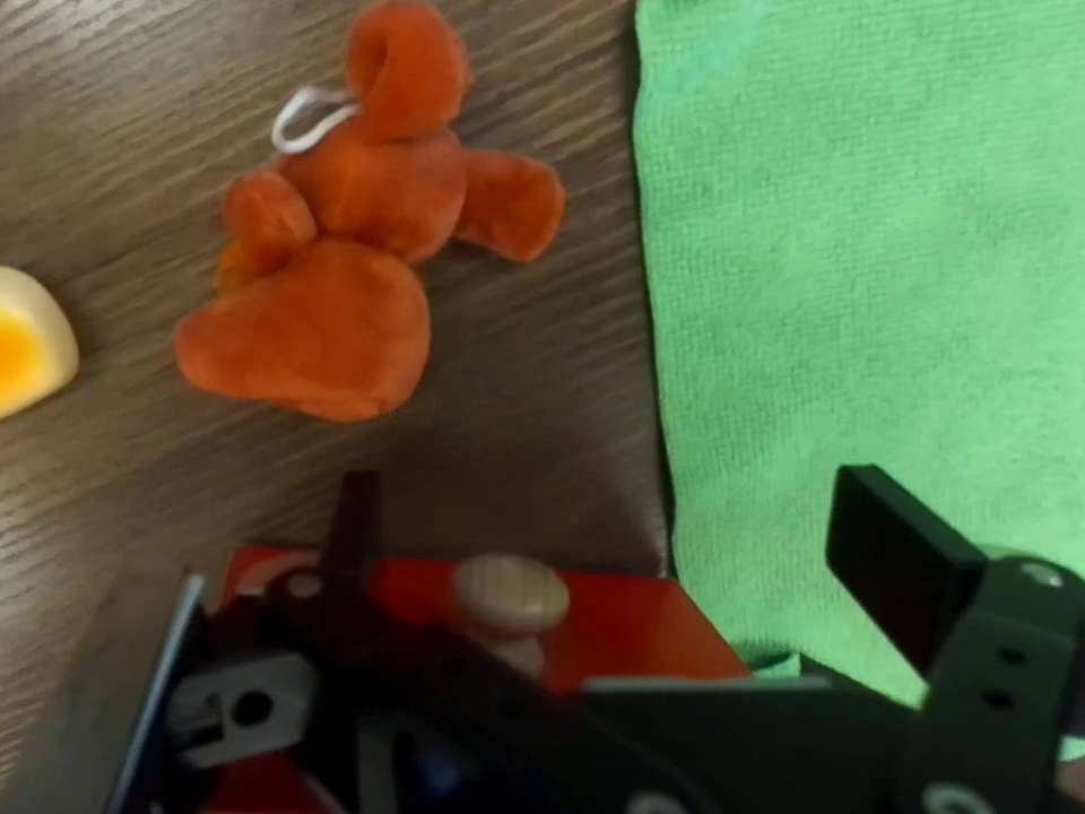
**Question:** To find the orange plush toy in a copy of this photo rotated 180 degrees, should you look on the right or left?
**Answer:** right

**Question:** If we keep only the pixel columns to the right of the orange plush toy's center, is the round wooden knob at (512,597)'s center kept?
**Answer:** yes

